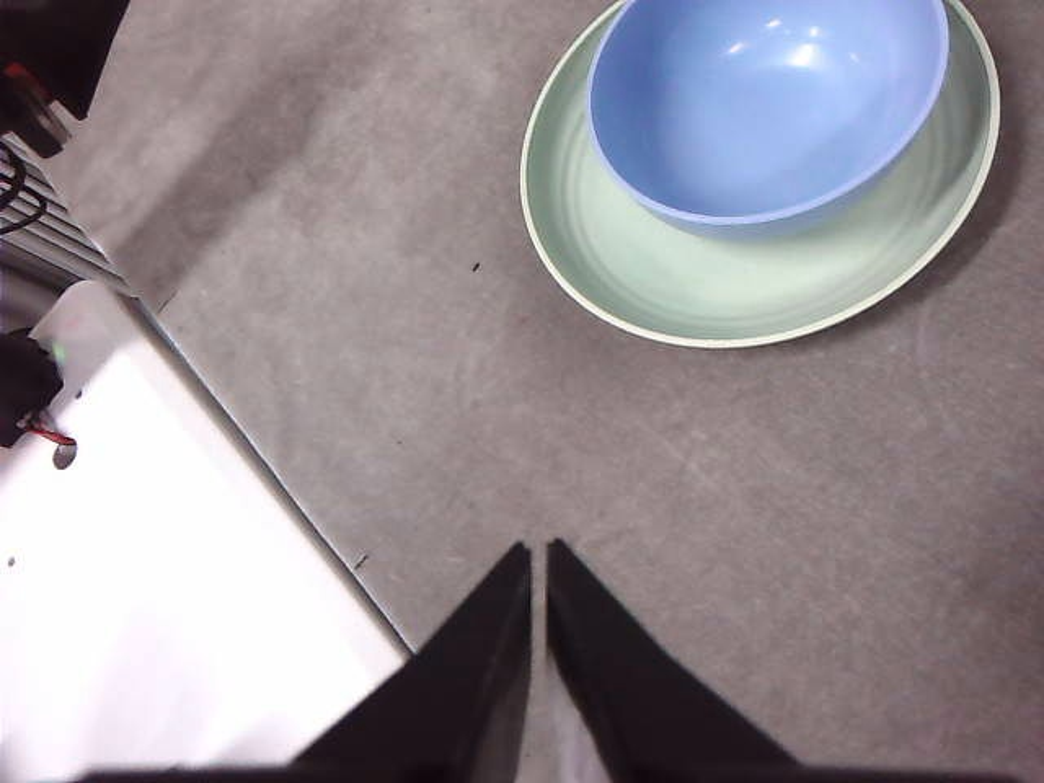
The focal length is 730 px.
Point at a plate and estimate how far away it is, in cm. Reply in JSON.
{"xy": [718, 278], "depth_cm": 32.6}
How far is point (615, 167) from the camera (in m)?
0.308
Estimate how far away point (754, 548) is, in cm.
29.2
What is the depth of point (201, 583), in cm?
38.2
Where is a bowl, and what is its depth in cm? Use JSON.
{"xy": [767, 101], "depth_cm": 34.0}
